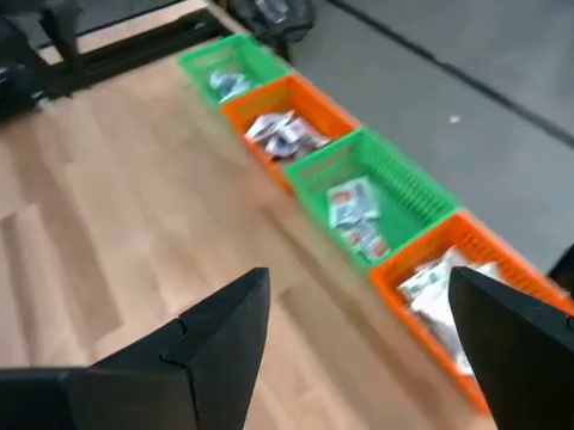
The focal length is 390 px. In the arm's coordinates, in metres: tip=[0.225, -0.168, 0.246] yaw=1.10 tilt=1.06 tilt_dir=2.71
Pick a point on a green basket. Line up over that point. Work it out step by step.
Green basket: pixel (415, 203)
Spot straight below the gripper: below the picture
Error right in the picture ~ 0.065 m
Error up in the picture ~ 0.222 m
Picture right, in the arm's axes = (cos(yaw), sin(yaw)) = (cos(1.10), sin(1.10)) = (0.454, 0.891)
Picture up, in the arm's axes = (-sin(yaw), cos(yaw)) = (-0.891, 0.454)
Move = error right * picture right + error up * picture up = 0.065 * (0.454, 0.891) + 0.222 * (-0.891, 0.454) = (-0.168, 0.159) m
New position = tip + move = (0.225, -0.168) + (-0.168, 0.159) = (0.057, -0.009) m
Distance to move = sqrt((-0.168)**2 + 0.159**2) = 0.231 m
Lined up before moving (within 0.02 m)? 0.231 >= 0.02, so no
